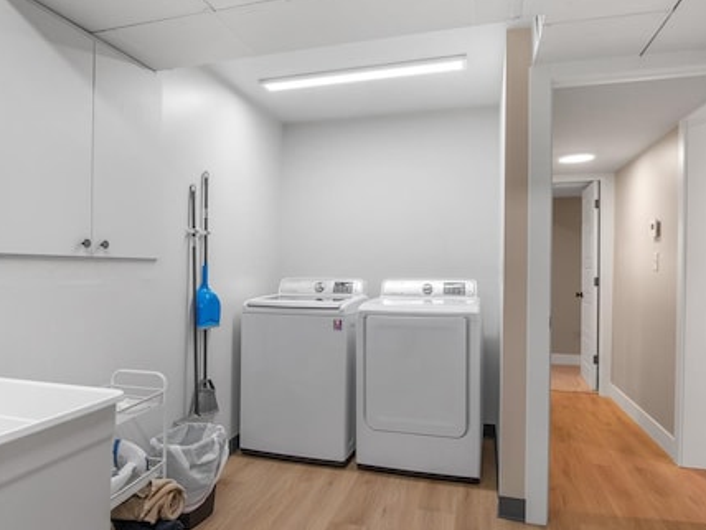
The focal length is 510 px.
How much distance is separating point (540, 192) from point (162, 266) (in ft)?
6.21

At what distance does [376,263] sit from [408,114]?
1.17 meters

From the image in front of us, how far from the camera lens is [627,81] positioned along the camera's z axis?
2539 mm

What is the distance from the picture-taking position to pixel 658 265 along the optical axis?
12.8 ft

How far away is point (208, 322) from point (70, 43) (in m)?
1.57

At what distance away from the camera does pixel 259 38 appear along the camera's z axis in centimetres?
210

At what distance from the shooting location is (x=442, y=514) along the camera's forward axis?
260cm

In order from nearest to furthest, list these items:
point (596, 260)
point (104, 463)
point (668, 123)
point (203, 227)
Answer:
1. point (104, 463)
2. point (203, 227)
3. point (668, 123)
4. point (596, 260)

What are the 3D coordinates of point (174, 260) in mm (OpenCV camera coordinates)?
(-970, -27, 2657)

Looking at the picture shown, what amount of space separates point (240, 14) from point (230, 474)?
8.08 ft

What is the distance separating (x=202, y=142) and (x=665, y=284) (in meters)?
3.26

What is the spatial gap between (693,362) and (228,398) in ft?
9.51

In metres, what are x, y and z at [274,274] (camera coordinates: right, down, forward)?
(-0.64, 0.08, 4.07)

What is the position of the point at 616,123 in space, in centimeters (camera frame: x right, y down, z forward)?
(167, -92, 349)

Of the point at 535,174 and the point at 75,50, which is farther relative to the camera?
the point at 535,174

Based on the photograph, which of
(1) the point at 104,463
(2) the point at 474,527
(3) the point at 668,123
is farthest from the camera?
(3) the point at 668,123

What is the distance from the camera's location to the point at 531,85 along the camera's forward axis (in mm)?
2526

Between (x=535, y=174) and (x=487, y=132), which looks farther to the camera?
(x=487, y=132)

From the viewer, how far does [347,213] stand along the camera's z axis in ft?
13.4

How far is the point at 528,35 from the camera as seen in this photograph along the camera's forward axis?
254cm

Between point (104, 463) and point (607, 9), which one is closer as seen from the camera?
point (104, 463)

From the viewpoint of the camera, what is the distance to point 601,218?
5.19 meters

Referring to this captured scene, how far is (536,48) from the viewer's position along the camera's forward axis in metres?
2.32
